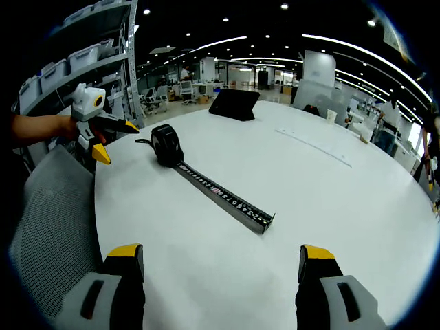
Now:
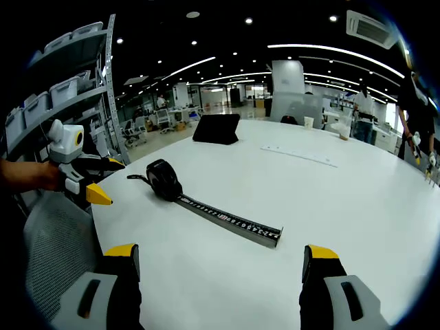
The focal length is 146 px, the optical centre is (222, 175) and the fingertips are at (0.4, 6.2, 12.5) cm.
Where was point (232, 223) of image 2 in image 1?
[223, 199]
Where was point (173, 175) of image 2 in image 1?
[175, 141]
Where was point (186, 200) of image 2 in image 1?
[184, 168]
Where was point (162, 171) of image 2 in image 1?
[165, 136]
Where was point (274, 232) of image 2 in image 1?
[265, 217]
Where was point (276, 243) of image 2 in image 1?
[264, 230]
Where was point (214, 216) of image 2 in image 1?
[208, 188]
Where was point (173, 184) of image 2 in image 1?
[175, 150]
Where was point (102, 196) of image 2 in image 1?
[103, 157]
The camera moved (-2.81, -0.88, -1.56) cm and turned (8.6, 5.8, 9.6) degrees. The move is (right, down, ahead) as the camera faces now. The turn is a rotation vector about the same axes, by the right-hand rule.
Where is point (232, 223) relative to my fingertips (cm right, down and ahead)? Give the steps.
In image 1: (223, 199)
Lens distortion: small
Without the rotation = (223, 199) rotated by (-8.6, -5.8, -9.6) degrees = (214, 223)
Parallax in x = 214 − 232 = -18 px
Pixels from centre = 214 − 222 = -8 px
Depth = (focal length × move right − pixels from centre × move ahead) ÷ parallax = (146 × (-2.81) − (-8) × (-1.56)) ÷ (-18) = (-410.26 − 12.48) ÷ (-18) = -422.74 ÷ (-18) = 23.5 cm
Right of the camera ≈ 1.7 cm
Down from the camera ≈ 8.1 cm
From the fingertips = (right, down, depth) − fingertips = (1.7, 8.1, 23.5) − (0.4, 6.2, 12.5) = (1.3, 1.9, 11.0) cm
Is that point where the fingertips would close? no
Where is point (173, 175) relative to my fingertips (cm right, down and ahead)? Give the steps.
In image 1: (175, 141)
Lens distortion: small
Without the rotation = (175, 141) rotated by (-8.6, -5.8, -9.6) degrees = (156, 172)
Parallax in x = 156 − 173 = -17 px
Pixels from centre = 156 − 222 = -66 px
Depth = (focal length × move right − pixels from centre × move ahead) ÷ parallax = (146 × (-2.81) − (-66) × (-1.56)) ÷ (-17) = (-410.26 − 102.96) ÷ (-17) = -513.22 ÷ (-17) = 30.2 cm
Right of the camera ≈ -10.6 cm
Down from the camera ≈ 0.1 cm
From the fingertips = (right, down, depth) − fingertips = (-10.6, 0.1, 30.2) − (0.4, 6.2, 12.5) = (-11.0, -6.1, 17.7) cm
Is that point where the fingertips would close? no
